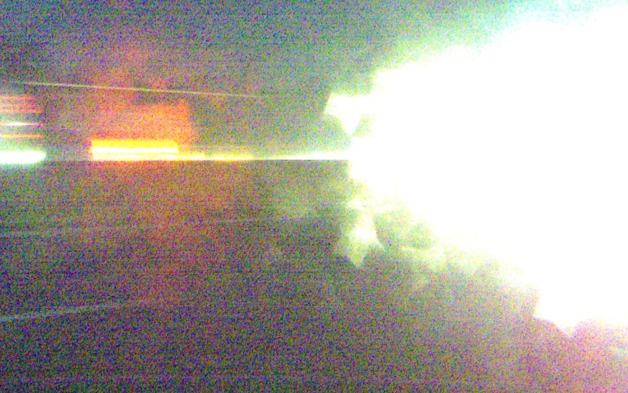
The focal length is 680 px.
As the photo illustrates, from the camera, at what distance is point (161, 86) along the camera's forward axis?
32.6 meters

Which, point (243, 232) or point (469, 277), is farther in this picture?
point (243, 232)

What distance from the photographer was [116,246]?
25.9ft

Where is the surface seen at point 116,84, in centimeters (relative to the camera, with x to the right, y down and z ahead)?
(-931, -505, 3101)

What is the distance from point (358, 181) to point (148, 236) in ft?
20.1

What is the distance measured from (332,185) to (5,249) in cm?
711

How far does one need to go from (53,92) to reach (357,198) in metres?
20.6

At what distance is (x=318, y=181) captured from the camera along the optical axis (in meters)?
13.1

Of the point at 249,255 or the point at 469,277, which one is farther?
the point at 249,255

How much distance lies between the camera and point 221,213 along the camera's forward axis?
11.4 meters

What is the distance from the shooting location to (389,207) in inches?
518

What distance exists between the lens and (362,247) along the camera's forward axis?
8.61 m

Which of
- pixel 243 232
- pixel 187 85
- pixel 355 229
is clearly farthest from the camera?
pixel 187 85

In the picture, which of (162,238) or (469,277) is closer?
(469,277)

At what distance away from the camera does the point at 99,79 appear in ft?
100

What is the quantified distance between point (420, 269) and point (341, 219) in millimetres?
3497

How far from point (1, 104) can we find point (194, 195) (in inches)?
805

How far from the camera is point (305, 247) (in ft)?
28.2

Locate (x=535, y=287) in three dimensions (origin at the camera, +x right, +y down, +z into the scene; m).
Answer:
(1.96, 0.77, 6.56)

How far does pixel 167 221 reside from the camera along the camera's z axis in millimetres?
10325

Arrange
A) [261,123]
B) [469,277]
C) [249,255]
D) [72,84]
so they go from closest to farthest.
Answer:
[469,277] → [249,255] → [72,84] → [261,123]

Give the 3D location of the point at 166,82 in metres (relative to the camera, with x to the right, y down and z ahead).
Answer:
(-7.27, -5.39, 32.71)

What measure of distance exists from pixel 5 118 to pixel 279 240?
2342 cm
